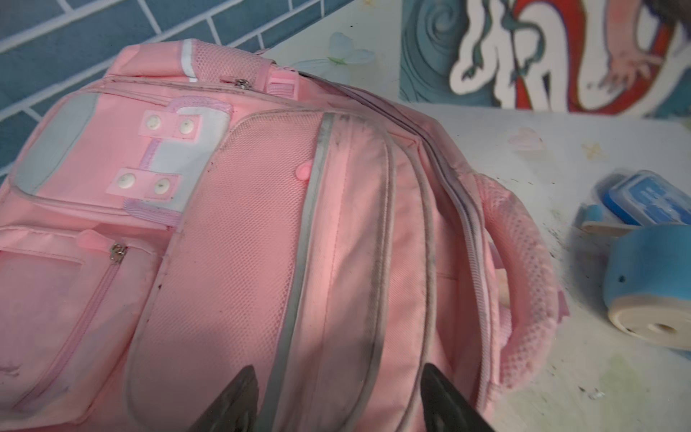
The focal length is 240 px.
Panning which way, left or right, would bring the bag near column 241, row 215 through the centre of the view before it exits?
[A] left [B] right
[A] left
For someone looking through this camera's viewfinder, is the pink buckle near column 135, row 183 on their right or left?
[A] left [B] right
[A] left
